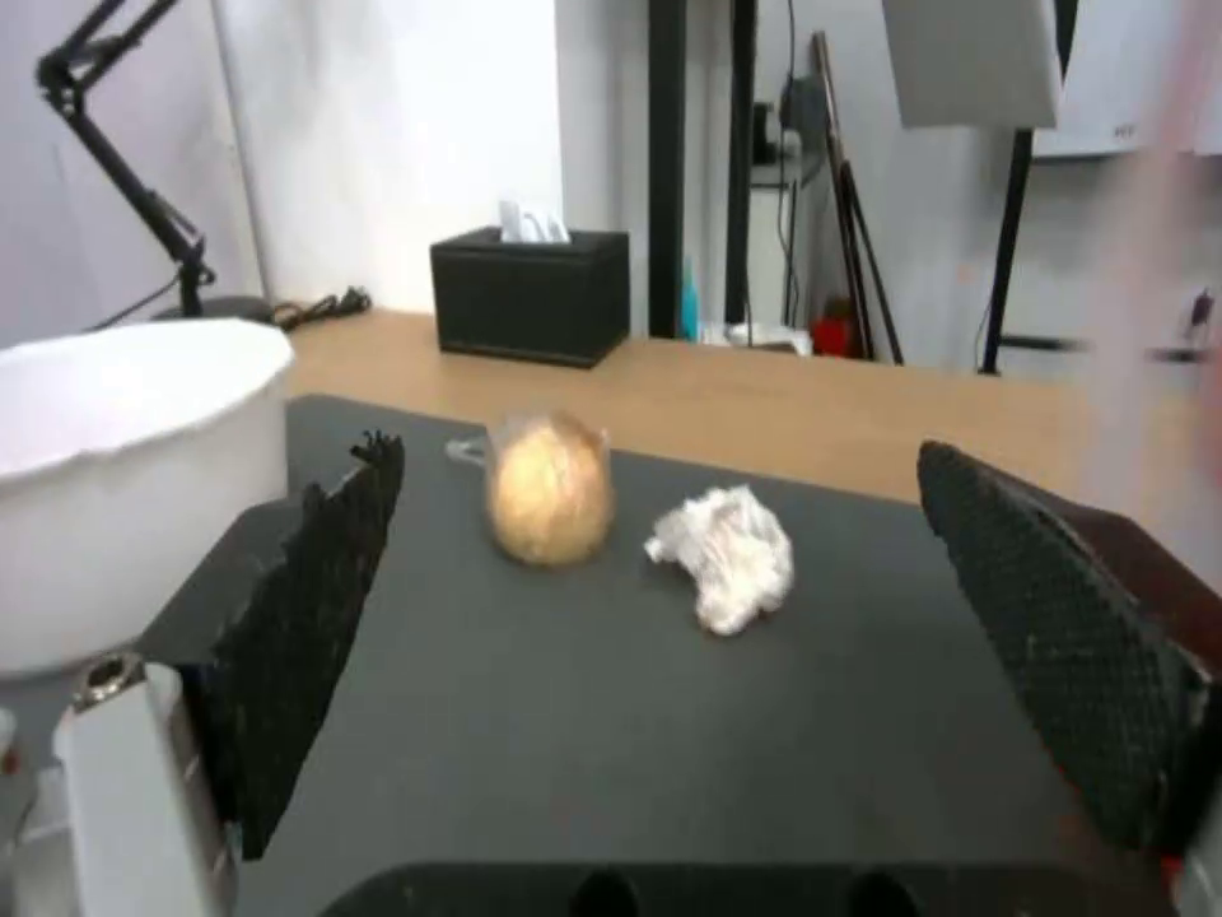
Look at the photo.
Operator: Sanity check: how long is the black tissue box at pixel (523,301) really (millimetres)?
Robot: 226
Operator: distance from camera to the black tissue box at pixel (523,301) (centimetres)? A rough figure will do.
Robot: 68
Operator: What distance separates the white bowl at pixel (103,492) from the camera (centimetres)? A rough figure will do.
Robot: 29
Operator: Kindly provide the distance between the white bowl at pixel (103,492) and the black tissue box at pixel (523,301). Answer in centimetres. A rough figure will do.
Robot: 43
